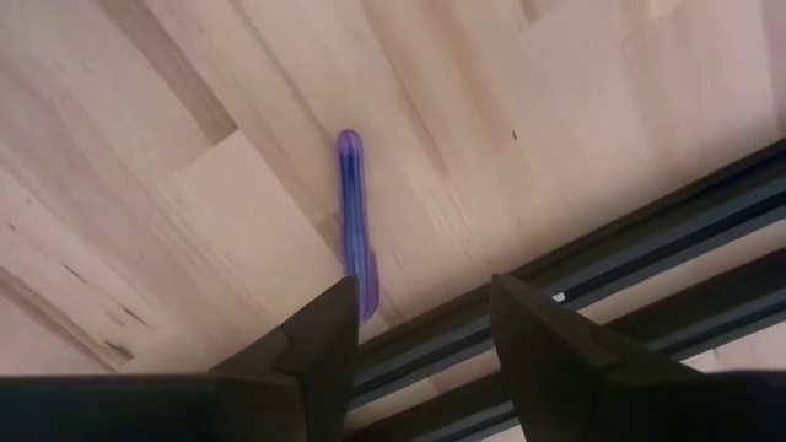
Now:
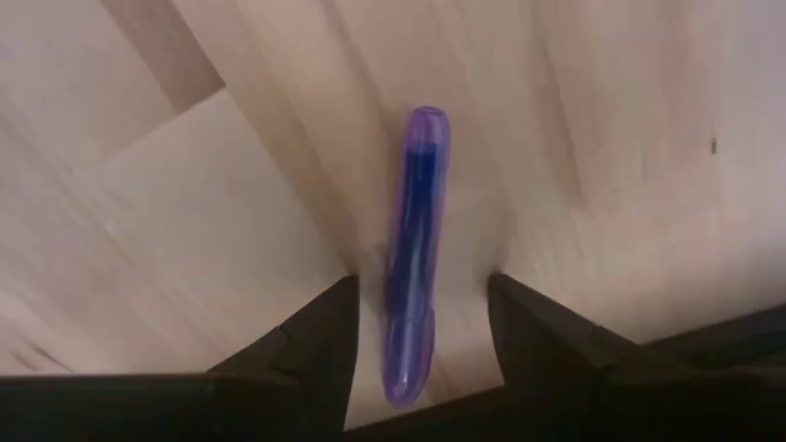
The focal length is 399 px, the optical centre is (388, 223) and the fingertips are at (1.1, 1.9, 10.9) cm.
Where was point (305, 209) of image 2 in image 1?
[291, 198]
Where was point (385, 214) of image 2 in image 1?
[335, 195]
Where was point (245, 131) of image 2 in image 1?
[251, 152]
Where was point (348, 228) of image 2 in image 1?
[315, 206]
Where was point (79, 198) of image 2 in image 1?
[158, 202]
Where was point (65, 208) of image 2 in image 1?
[150, 209]
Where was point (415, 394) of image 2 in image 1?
[371, 315]
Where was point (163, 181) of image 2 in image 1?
[207, 186]
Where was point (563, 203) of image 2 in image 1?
[439, 178]
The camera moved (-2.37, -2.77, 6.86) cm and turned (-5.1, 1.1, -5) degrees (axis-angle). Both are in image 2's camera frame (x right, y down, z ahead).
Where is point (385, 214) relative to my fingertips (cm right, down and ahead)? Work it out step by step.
In image 1: (335, 195)
Lens distortion: small
Without the rotation = (335, 195) rotated by (5.1, -1.1, 5) degrees = (331, 154)
Parallax in y = 154 - 214 = -60 px
Pixels from centre = 154 - 223 = -69 px
Depth = (focal length * move down - pixels from centre * move ahead) / parallax = (399 * (-2.77) - (-69) * 6.86) / (-60) = (-1105.23 - (-473.34)) / (-60) = -631.89 / (-60) = 10.5 cm
Right of the camera = (x - centre x) * depth / focal length = (385 - 388) * 10.5 / 399 = -0.1 cm
Down from the camera = (y - centre y) * depth / focal length = (214 - 223) * 10.5 / 399 = -0.2 cm
Offset = (right, down, depth) - fingertips = (-0.1, -0.2, 10.5) - (1.1, 1.9, 10.9) = (-1.2, -2.1, -0.4) cm
Would closing now pinch that exact spot? no
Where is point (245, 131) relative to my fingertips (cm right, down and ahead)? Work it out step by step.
In image 1: (251, 152)
Lens distortion: small, but the point shifts too little to triangulate reliably
Depth by eye: about 9.2 cm
Right of the camera = (x - centre x) * depth / focal length = (245 - 388) * 9.2 / 399 = -3.3 cm
Down from the camera = (y - centre y) * depth / focal length = (131 - 223) * 9.2 / 399 = -2.1 cm
Offset = (right, down, depth) - fingertips = (-3.3, -2.1, 9.2) - (1.1, 1.9, 10.9) = (-4.4, -4.0, -1.7) cm
Would closing now pinch that exact spot? no
